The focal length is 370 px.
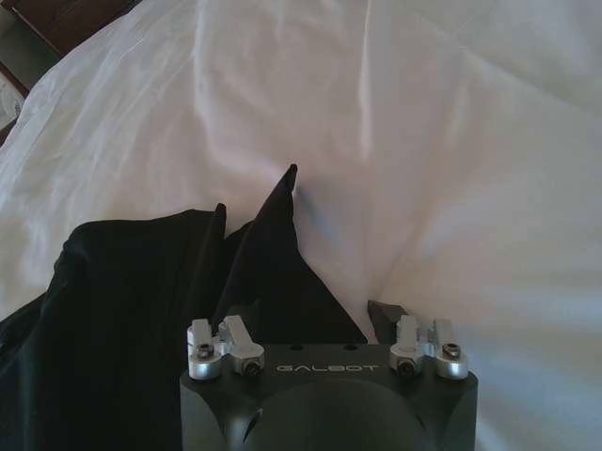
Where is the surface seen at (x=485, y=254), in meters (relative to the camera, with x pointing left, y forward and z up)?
(-0.088, 0.171, -0.012)

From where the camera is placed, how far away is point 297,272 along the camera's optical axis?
23.5 centimetres

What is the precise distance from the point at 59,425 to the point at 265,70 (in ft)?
1.195

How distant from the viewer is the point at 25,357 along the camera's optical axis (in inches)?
10.85

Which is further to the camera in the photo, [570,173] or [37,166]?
[37,166]

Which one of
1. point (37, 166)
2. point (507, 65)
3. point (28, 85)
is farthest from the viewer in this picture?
point (28, 85)

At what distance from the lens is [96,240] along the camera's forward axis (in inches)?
13.61

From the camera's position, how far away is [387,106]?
0.913 ft

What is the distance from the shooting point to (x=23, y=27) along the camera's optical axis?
96.51 inches

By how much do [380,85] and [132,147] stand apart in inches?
12.59

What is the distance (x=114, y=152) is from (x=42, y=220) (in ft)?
0.421

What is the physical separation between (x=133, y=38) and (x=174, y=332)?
784 millimetres

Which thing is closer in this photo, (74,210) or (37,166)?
(74,210)

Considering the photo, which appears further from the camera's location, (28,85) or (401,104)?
(28,85)

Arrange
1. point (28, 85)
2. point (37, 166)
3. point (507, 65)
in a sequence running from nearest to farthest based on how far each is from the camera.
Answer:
point (507, 65), point (37, 166), point (28, 85)

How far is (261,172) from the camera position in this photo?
31.6 cm

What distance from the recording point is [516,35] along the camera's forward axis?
0.249 meters

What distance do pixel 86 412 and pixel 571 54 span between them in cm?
37.9

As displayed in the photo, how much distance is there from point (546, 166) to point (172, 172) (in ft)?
1.073

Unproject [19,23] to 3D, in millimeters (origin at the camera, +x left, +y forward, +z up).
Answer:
(1825, 2405, 1347)

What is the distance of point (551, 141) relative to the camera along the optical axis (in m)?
0.189

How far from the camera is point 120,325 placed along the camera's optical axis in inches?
10.90

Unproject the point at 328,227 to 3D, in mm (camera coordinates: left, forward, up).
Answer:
(-21, 245, 0)
